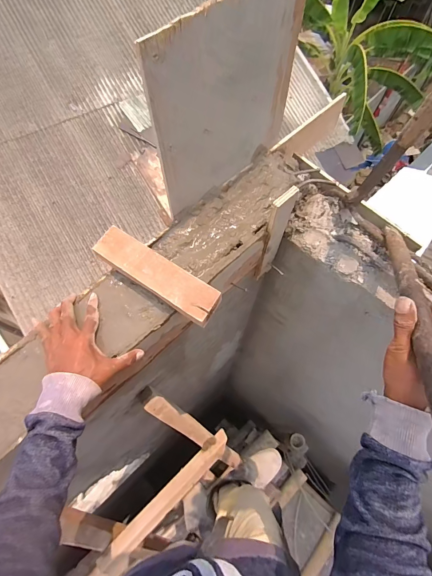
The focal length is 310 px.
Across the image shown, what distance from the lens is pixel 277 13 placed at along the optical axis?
16.15 inches

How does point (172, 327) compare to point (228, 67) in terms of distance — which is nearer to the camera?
point (228, 67)

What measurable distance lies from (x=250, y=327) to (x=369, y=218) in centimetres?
80.9

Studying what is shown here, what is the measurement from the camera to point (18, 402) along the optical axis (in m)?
0.48

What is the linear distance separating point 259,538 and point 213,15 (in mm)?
821

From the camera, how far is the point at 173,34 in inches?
13.20

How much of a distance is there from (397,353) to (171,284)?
1.066 ft

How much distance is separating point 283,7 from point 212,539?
855mm

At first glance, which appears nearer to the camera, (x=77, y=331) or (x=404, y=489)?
(x=404, y=489)

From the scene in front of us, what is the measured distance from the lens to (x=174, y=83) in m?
0.38

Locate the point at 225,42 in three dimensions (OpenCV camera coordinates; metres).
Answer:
(0.013, -0.322, 0.389)

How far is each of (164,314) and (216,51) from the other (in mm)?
387

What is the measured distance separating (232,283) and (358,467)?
0.38 m

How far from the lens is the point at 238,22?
380mm

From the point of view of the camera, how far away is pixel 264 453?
1172 mm

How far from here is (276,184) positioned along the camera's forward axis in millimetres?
624

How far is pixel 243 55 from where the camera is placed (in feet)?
1.39

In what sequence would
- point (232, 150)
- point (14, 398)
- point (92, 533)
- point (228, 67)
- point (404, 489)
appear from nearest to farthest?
point (404, 489)
point (228, 67)
point (14, 398)
point (232, 150)
point (92, 533)

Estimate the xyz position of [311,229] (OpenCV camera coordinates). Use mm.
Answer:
(202, -125, 651)

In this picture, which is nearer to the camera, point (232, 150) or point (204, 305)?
point (204, 305)

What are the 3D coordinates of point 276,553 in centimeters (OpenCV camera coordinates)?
(10.0, 43.1, 53.6)

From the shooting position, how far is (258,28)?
1.328 feet

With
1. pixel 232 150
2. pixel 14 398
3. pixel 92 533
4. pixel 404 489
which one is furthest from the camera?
pixel 92 533
